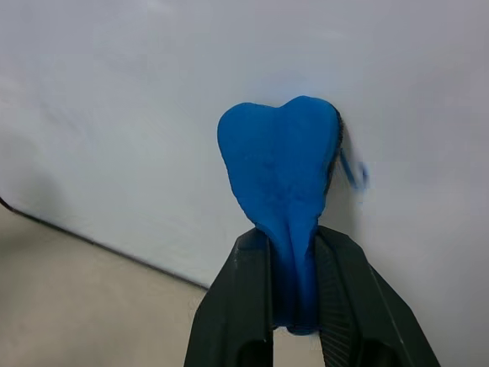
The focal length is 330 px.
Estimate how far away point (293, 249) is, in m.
0.087
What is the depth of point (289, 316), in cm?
8.4
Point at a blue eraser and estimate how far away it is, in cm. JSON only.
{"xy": [278, 151], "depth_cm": 10.0}
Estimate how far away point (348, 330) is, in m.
0.063
